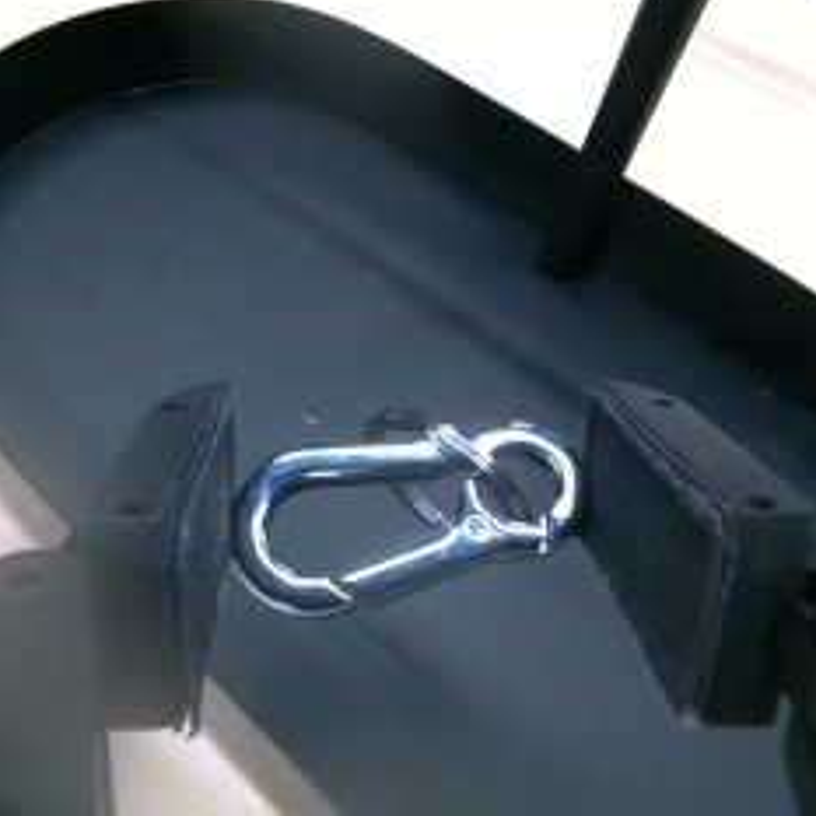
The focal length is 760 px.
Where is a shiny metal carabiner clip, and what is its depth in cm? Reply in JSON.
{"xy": [481, 541], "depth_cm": 8.9}
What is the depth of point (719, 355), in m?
0.203
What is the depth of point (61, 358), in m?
0.194
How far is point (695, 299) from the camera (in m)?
0.202
